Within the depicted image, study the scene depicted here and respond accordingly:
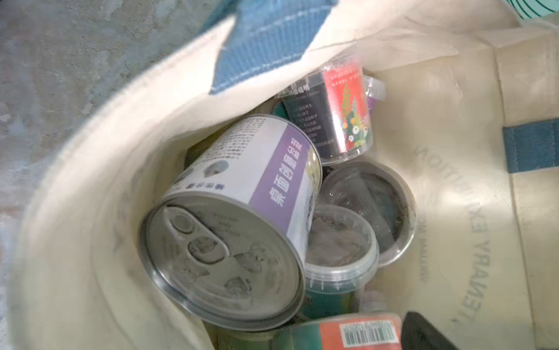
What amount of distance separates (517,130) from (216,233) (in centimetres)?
23.8

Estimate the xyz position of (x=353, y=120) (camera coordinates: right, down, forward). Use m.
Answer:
(0.054, -0.037, 0.197)

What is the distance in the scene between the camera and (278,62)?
3.48 inches

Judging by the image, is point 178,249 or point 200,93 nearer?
point 200,93

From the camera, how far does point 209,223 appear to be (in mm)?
116

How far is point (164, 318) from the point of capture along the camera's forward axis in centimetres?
12.3

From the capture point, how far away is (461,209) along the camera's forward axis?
0.806 ft

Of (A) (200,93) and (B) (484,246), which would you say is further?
(B) (484,246)

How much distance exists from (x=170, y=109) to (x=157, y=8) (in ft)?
0.838

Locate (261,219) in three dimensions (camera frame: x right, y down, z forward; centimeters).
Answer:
(-0.7, 1.7, 10.9)

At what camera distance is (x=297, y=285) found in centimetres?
12.0

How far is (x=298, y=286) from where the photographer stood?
0.120 meters

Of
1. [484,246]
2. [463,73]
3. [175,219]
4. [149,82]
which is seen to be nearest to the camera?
[149,82]

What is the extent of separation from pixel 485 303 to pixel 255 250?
0.215m

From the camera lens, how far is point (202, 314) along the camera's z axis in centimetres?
13.4

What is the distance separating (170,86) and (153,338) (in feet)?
0.238

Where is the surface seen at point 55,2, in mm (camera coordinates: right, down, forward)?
(-195, -141, 233)

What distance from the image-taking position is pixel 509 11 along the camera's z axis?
0.133m

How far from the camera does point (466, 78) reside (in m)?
0.212

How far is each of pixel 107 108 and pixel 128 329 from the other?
0.273 feet

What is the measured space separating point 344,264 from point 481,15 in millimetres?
145

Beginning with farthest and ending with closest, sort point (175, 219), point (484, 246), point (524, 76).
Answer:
point (484, 246) → point (524, 76) → point (175, 219)

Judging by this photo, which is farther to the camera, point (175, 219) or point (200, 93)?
point (175, 219)
